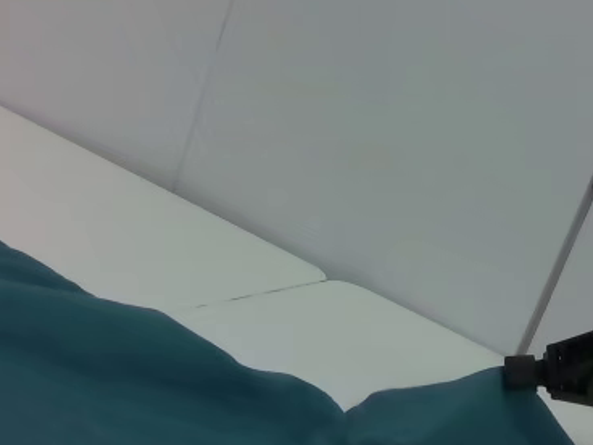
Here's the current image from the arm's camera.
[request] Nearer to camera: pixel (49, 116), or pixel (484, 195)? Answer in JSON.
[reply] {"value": "pixel (484, 195)"}
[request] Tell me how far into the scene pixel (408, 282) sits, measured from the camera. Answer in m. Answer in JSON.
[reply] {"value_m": 0.861}
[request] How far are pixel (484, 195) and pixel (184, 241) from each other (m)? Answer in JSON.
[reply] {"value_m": 0.255}
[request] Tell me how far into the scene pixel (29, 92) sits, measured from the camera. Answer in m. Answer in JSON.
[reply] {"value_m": 1.047}
